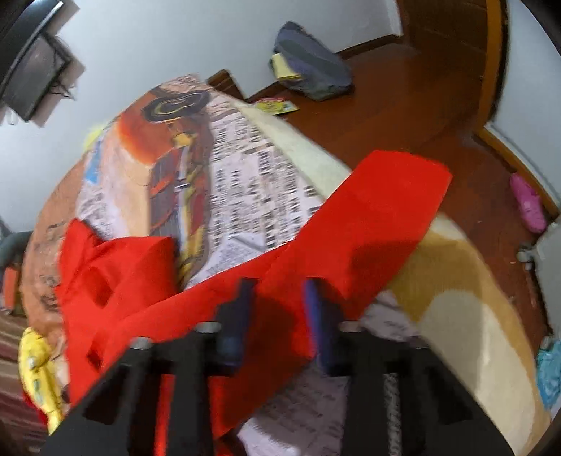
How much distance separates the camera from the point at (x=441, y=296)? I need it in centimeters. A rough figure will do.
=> 10 cm
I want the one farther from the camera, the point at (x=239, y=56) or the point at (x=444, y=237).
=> the point at (x=239, y=56)
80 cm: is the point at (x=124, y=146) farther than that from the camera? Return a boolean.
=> false
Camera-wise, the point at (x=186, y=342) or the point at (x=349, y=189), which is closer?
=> the point at (x=186, y=342)
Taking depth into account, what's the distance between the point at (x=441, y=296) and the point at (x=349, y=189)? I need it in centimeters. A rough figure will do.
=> 9 cm
